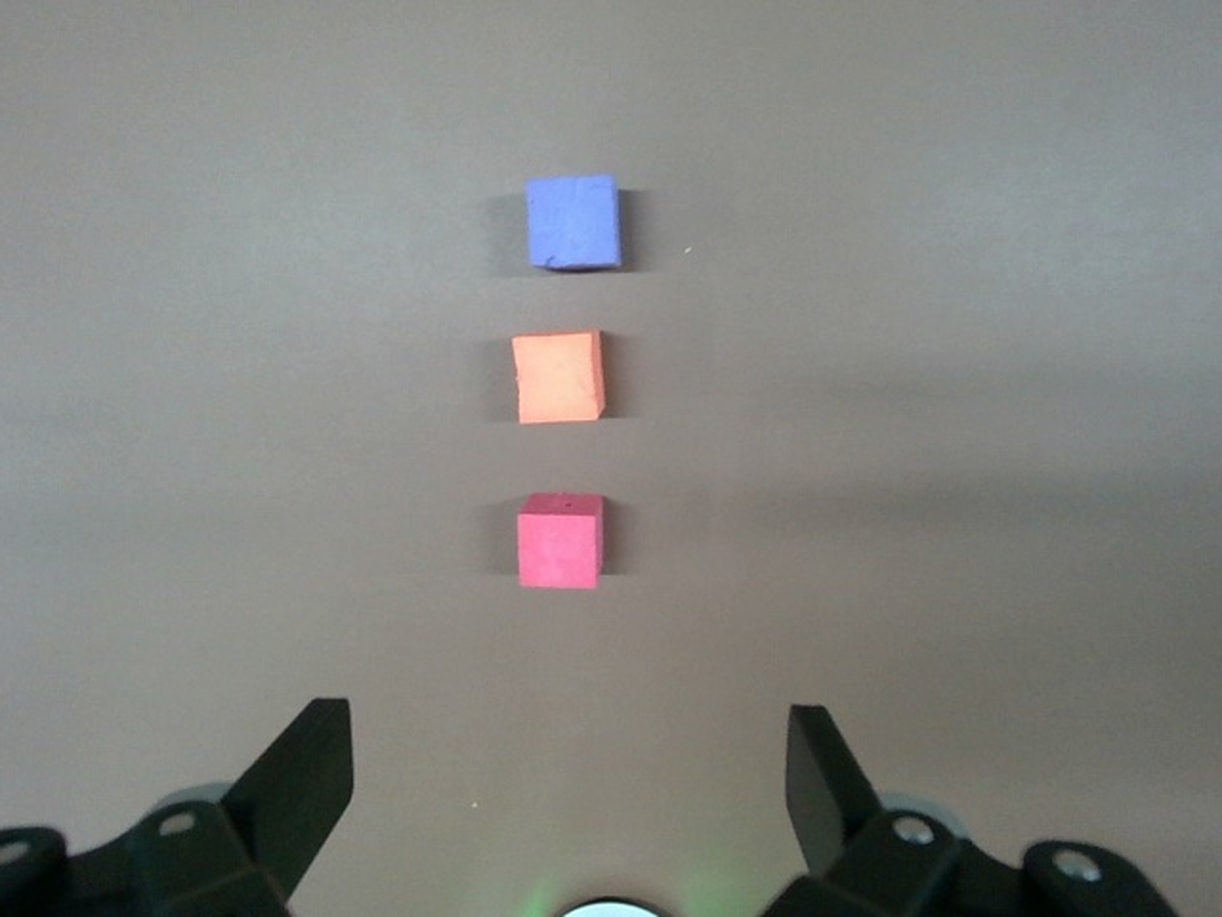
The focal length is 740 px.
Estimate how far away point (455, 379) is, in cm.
60.3
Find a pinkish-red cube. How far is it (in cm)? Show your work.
Position in the image: (558, 539)
Opposite edges: (560, 493), (560, 587)
Apparent size = 587 - 493 = 94 px
True size: about 7.6 cm
Depth = focal length * true size / apparent size = 740 * 7.6 / 94 = 59.8 cm
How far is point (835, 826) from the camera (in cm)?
11.6
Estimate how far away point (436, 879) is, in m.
0.71
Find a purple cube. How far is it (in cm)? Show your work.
Position in the image: (575, 220)
Opposite edges: (572, 175), (576, 269)
Apparent size = sqrt((576 - 572)^2 + (269 - 175)^2) = 94 px
True size: about 6.3 cm
Depth = focal length * true size / apparent size = 740 * 6.3 / 94 = 49.6 cm
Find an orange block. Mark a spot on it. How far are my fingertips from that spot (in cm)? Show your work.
Where the fingertips would meet: at (570, 746), depth: about 16.4 cm
Orange block: at (558, 377), depth: about 53.6 cm
Forward = object depth - fingertip depth = 53.6 - 16.4 = 37.2 cm
Right of the fingertips: about -3.2 cm
Down from the fingertips: about -12.7 cm
Total distance = sqrt(forward^2 + right^2 + down^2) = sqrt(37.2^2 + (-3.2)^2 + (-12.7)^2) = 39.4 cm
